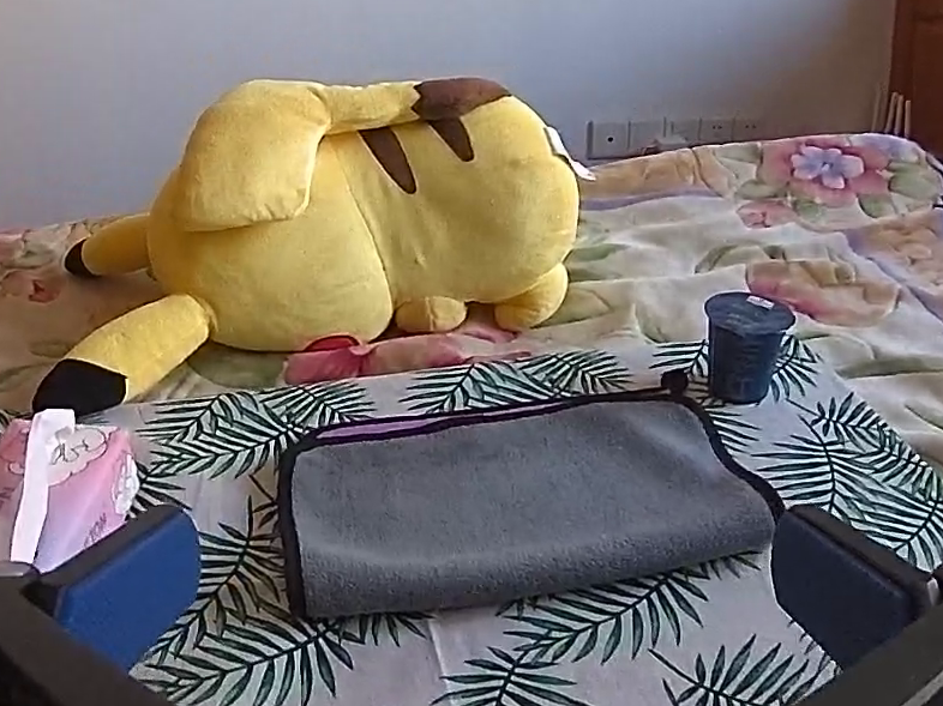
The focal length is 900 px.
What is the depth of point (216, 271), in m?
0.693
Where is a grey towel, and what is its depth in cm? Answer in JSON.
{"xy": [559, 495], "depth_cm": 53.5}
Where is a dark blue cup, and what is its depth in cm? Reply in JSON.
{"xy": [746, 327], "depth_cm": 62.1}
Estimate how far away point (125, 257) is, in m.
0.825
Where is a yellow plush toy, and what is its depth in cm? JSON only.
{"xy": [313, 209], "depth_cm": 71.3}
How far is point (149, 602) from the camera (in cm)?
11.6
